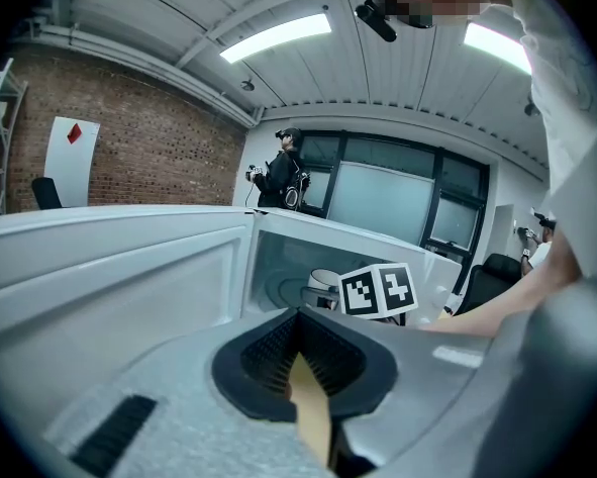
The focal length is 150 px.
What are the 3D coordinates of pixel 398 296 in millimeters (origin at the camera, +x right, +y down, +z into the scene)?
(123, 71, 164)

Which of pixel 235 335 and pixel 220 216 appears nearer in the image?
pixel 235 335

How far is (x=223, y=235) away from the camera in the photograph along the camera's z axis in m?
0.16

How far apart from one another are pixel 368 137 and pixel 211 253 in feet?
10.07

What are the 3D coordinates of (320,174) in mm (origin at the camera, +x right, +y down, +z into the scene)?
(419, -1201, 2690)

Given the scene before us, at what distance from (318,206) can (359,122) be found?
1591 mm

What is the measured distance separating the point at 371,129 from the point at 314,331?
9.907 feet

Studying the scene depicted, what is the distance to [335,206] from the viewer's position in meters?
2.63

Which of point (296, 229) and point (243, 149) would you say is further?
point (243, 149)

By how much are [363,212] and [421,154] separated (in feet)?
4.79

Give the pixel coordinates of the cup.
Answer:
(324, 280)

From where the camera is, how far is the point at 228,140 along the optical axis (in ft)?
8.59

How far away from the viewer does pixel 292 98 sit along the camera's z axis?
2.11m

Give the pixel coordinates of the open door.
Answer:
[107,282]

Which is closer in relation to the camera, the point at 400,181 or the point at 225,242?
the point at 225,242

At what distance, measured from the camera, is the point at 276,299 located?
0.36m

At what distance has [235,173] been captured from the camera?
120.61 inches

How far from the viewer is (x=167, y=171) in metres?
1.83

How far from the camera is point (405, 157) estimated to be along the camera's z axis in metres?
2.09
